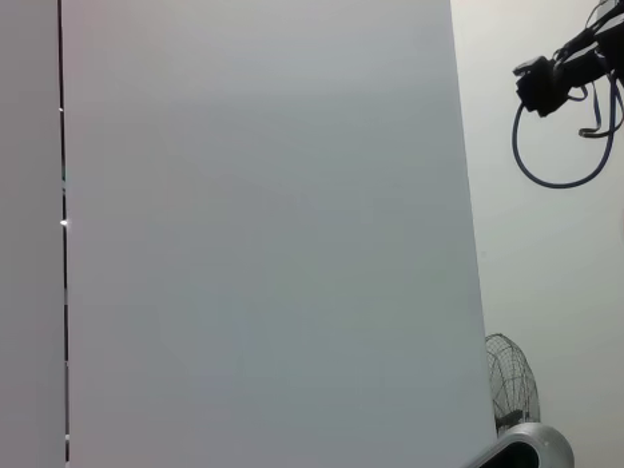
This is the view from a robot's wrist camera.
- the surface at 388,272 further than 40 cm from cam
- yes
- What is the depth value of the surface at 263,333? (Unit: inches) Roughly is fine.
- Looks like 31 in.
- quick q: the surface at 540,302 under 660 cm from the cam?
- yes
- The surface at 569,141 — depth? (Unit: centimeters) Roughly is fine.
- Depth: 274 cm.
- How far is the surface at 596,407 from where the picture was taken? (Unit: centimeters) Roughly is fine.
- 262 cm from the camera.
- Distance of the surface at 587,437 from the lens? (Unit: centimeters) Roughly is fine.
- Roughly 262 cm.
